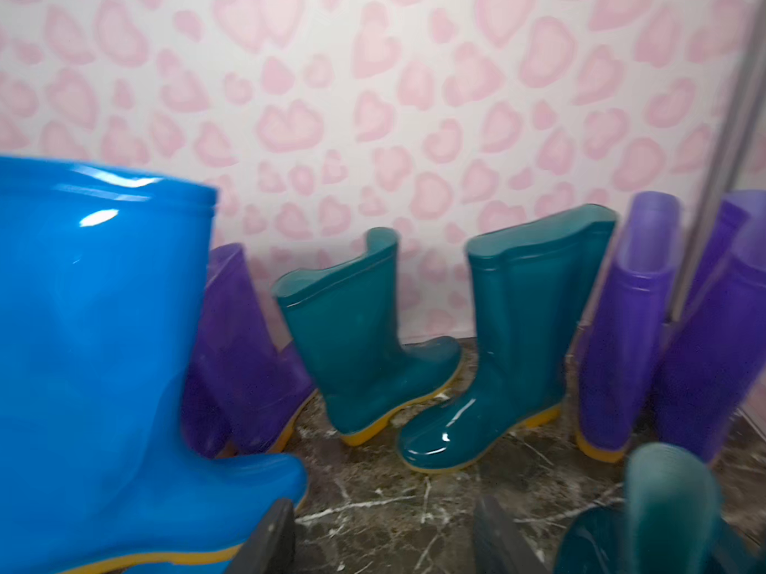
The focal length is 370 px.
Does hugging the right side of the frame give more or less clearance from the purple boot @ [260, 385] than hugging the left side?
more
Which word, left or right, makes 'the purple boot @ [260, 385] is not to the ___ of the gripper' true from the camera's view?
right
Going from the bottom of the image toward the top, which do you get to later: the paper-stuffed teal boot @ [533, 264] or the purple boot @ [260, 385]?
the paper-stuffed teal boot
